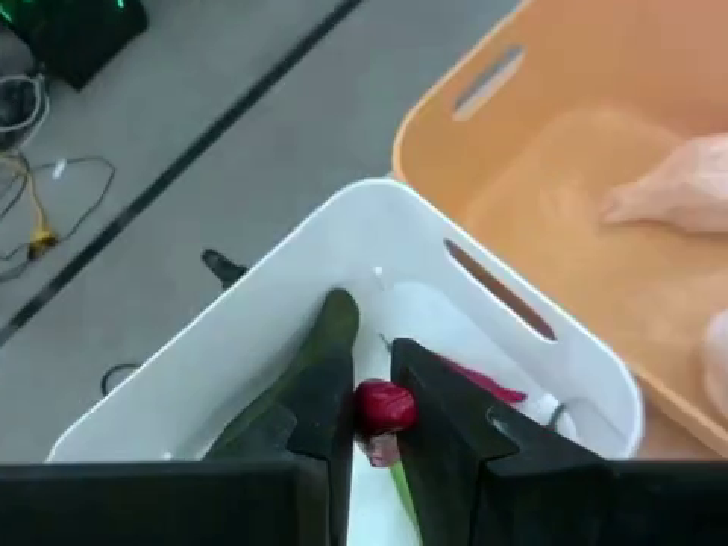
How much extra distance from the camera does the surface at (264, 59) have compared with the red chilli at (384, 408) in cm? 165.4
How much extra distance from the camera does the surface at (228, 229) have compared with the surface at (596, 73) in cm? 118.5
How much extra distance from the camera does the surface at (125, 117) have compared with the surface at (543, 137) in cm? 158.3
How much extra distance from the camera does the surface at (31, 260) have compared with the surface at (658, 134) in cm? 142.0
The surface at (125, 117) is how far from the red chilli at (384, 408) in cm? 210.7
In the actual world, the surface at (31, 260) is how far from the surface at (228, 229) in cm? 83.7
